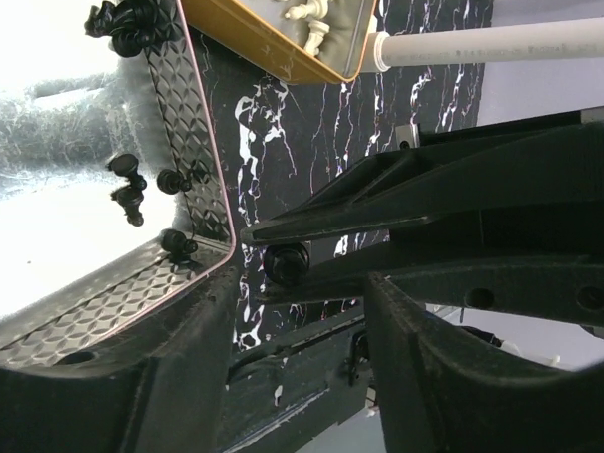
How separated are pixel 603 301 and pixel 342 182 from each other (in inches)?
4.04

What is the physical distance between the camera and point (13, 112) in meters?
0.214

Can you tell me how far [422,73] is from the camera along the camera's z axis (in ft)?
1.806

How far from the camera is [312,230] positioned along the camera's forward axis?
6.02 inches

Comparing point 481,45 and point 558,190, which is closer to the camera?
point 558,190

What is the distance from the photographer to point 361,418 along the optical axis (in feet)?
1.913

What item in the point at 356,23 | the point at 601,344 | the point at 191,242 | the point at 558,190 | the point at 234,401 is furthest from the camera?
the point at 601,344

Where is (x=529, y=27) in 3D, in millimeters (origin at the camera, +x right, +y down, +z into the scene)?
(161, -141, 301)

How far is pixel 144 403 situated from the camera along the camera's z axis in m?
0.064

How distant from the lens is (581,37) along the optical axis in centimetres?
28.0

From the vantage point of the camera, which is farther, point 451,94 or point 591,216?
point 451,94

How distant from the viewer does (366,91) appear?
1.500 ft

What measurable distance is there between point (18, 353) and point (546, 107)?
2.546 feet

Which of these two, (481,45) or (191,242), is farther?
(481,45)

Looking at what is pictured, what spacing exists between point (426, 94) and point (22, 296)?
508 millimetres

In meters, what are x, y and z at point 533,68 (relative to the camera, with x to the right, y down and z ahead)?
(0.385, -0.263, 0.708)

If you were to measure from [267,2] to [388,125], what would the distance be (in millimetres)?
228

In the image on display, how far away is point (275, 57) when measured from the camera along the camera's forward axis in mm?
307

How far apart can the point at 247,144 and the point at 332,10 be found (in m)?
0.139

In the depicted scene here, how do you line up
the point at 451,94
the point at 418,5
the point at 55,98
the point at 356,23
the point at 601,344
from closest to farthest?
the point at 55,98 < the point at 356,23 < the point at 418,5 < the point at 451,94 < the point at 601,344

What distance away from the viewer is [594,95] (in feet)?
2.158

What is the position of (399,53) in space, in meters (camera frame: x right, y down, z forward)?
(0.083, -0.147, 0.364)

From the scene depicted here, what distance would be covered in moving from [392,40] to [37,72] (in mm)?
272
